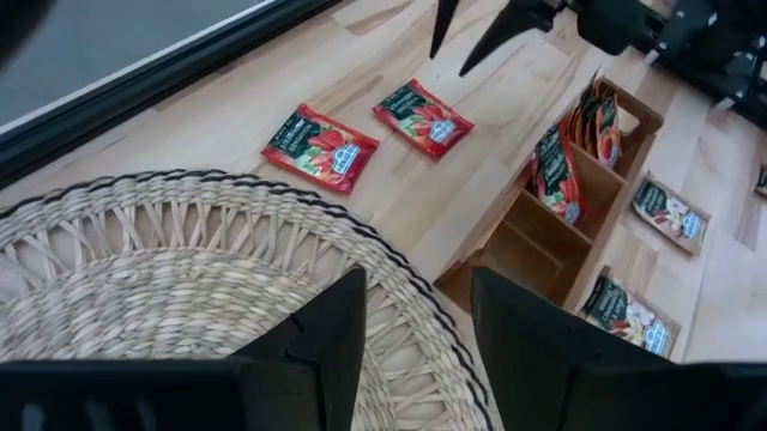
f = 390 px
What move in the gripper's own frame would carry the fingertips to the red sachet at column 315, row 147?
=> Left by 6.7 centimeters; up by 0.3 centimeters; forward by 21.3 centimeters
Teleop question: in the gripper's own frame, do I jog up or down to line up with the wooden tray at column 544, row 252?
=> Down
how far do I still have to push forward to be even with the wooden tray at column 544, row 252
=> 18.4 centimeters
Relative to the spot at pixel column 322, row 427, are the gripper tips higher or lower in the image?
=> Higher
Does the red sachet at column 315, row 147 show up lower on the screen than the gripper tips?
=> No
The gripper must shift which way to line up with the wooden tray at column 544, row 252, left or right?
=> Right
